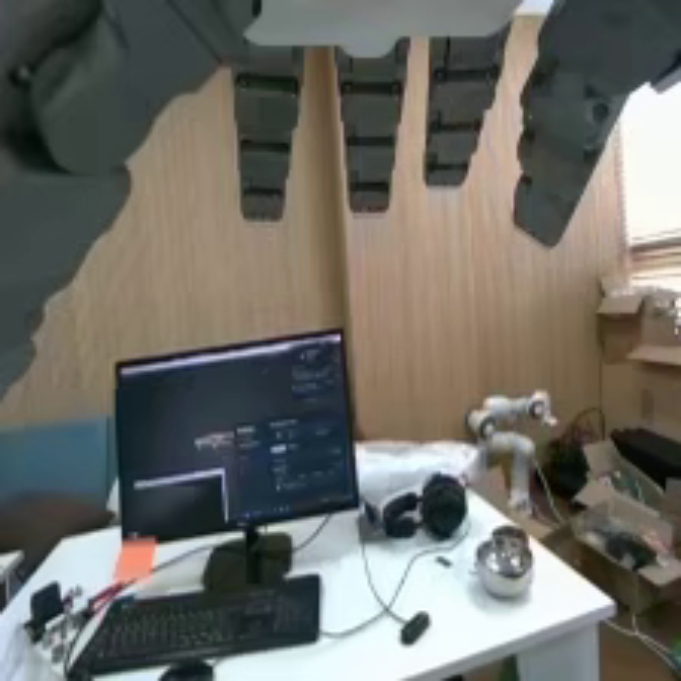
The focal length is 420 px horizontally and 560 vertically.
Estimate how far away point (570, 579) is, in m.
0.82
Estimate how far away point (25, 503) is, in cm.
187.3
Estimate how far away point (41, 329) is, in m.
2.41
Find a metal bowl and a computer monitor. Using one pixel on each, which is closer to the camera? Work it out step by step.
Metal bowl: pixel (506, 570), depth ≈ 79.4 cm
Computer monitor: pixel (250, 436), depth ≈ 97.4 cm
Comparison: 79.4 < 97.4
Closer: metal bowl
